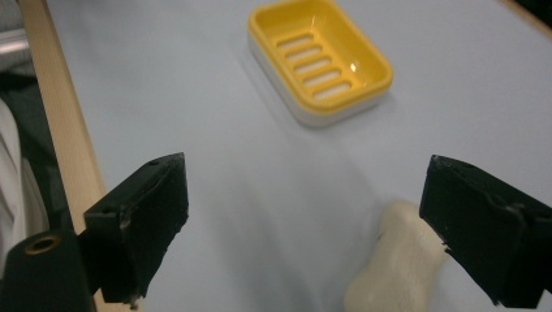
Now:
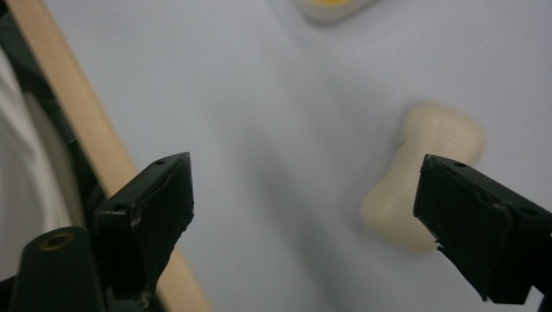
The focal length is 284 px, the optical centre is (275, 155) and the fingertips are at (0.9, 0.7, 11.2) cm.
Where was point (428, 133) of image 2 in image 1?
[404, 226]
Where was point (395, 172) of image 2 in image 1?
[375, 263]
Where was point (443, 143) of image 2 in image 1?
[416, 239]
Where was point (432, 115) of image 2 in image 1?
[407, 211]
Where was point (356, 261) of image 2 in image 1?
out of view
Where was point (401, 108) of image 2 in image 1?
[379, 205]
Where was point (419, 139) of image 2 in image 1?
[396, 233]
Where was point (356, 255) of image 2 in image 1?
out of view
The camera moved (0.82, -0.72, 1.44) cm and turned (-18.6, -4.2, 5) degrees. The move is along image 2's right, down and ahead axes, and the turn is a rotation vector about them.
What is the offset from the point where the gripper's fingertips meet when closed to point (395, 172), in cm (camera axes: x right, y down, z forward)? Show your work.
In image 1: (375, 263)
Lens distortion: small, but the parallax is too slight for a reliable depth
Depth ≈ 17.1 cm
Right of the camera = (x - centre x) × depth / focal length = (395 - 275) × 17.1 / 284 = 7.2 cm
Down from the camera = (y - centre y) × depth / focal length = (172 - 155) × 17.1 / 284 = 1.0 cm
Offset = (right, down, depth) - fingertips = (7.2, 1.0, 17.1) - (0.9, 0.7, 11.2) = (6.3, 0.3, 5.9) cm
Between the fingers? no
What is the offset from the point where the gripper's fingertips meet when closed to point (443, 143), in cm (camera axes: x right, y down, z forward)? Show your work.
In image 1: (416, 239)
Lens distortion: small, but the parallax is too slight for a reliable depth
Depth ≈ 16.4 cm
Right of the camera = (x - centre x) × depth / focal length = (443 - 275) × 16.4 / 284 = 9.7 cm
Down from the camera = (y - centre y) × depth / focal length = (143 - 155) × 16.4 / 284 = -0.7 cm
Offset = (right, down, depth) - fingertips = (9.7, -0.7, 16.4) - (0.9, 0.7, 11.2) = (8.8, -1.4, 5.2) cm
Between the fingers? no
